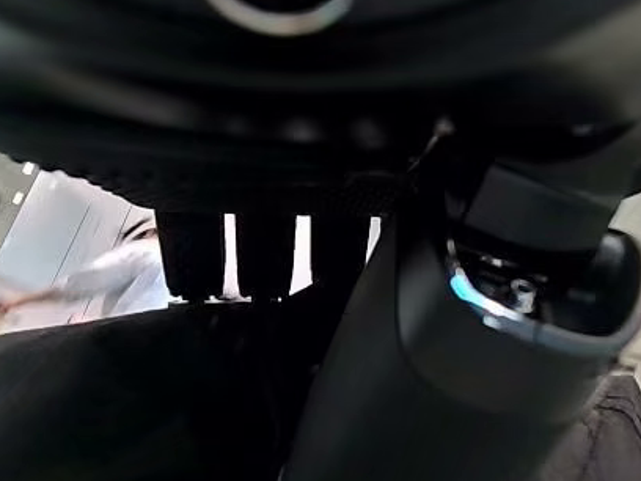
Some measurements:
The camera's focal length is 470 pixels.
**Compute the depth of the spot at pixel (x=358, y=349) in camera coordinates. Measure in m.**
It's roughly 0.074 m from the lens.

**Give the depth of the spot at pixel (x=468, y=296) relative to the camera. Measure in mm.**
It's about 62 mm away.

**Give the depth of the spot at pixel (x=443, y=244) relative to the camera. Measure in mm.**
I'd estimate 66 mm.

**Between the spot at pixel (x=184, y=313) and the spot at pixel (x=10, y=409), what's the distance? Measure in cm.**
Around 5.0 cm.

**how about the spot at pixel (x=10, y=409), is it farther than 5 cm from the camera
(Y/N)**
Y

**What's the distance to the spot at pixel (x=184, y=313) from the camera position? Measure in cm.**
It's roughly 13.9 cm from the lens.

